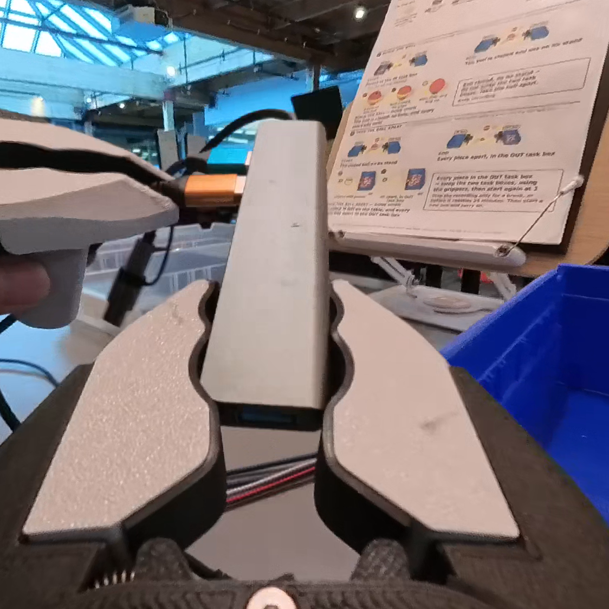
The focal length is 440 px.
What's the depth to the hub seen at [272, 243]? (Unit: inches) Somewhere near 4.9 inches.
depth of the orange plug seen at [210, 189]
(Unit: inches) The camera is 5.8 inches from the orange plug seen at [210, 189].
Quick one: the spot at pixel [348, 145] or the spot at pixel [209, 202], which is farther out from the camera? The spot at pixel [348, 145] is farther.
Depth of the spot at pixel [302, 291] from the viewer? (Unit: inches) Close to 4.4 inches.
